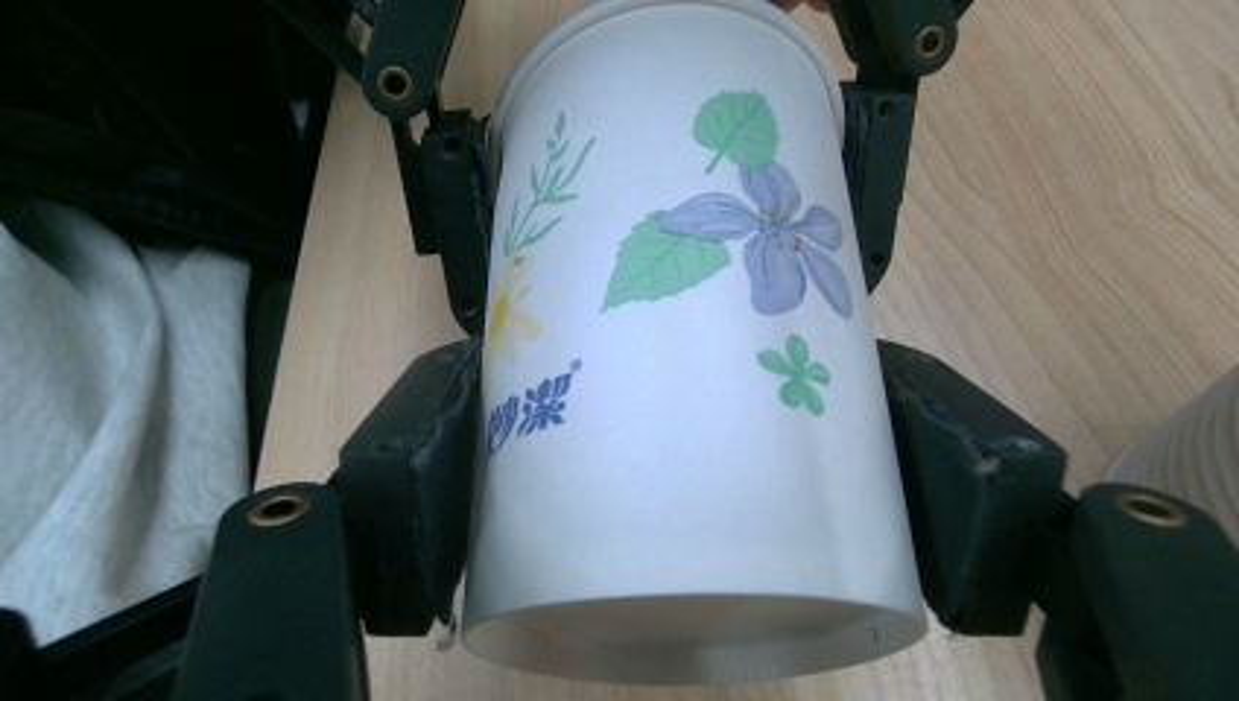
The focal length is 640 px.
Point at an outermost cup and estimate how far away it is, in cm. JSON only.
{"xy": [691, 553], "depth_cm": 5.6}
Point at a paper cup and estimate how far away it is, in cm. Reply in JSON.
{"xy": [1182, 460], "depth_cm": 13.1}
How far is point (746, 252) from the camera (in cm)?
6.9
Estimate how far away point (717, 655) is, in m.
0.081
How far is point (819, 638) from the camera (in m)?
0.075
